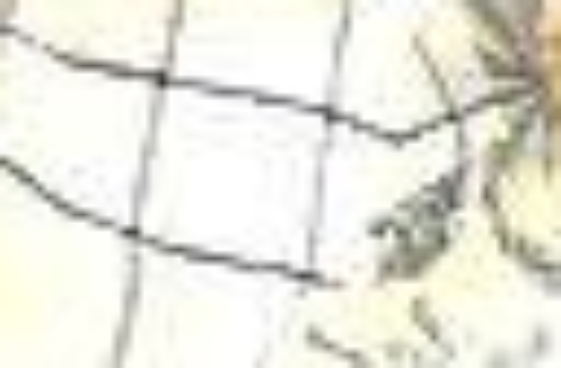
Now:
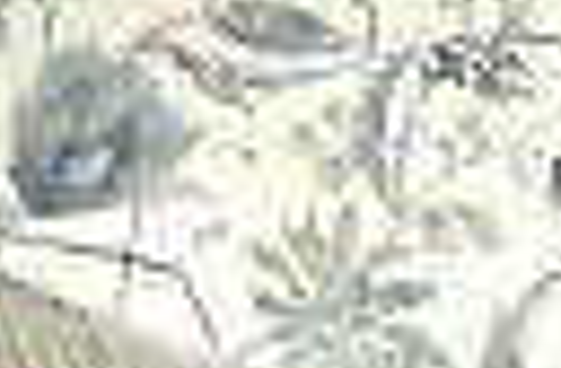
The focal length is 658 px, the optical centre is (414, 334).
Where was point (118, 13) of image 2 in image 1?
out of view
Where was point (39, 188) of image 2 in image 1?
out of view
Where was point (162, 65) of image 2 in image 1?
out of view
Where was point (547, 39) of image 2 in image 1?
out of view
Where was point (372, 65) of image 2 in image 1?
out of view
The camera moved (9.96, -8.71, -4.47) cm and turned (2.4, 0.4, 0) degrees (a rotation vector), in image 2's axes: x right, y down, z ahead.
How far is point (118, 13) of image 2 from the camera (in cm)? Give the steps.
Same point in image 1: out of view, so can't triangulate
Depth ≈ 27.5 cm
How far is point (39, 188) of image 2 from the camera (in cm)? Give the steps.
Same point in image 1: out of view, so can't triangulate
Depth ≈ 27.1 cm
